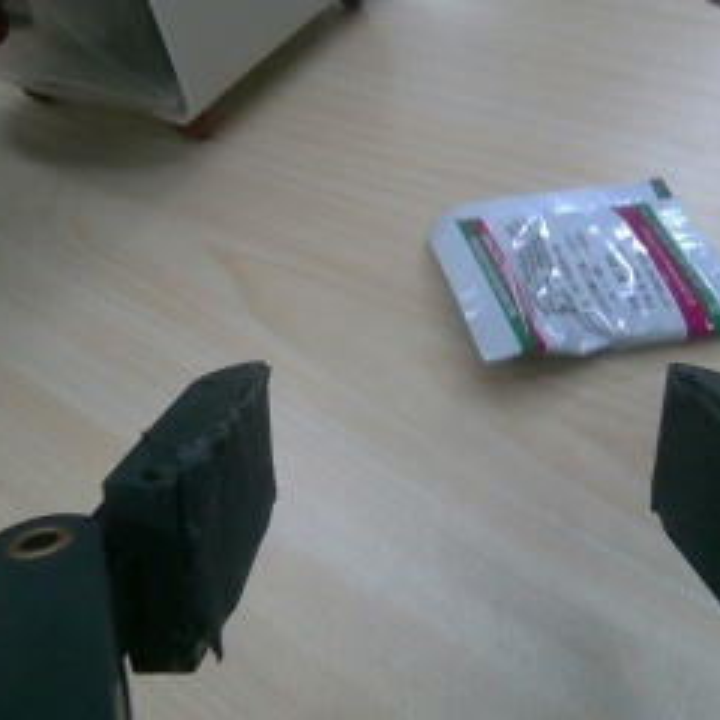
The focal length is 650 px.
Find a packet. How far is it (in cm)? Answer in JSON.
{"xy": [586, 271], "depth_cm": 18.6}
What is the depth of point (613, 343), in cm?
17.5
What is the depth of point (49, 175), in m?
0.26
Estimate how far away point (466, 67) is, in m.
0.28
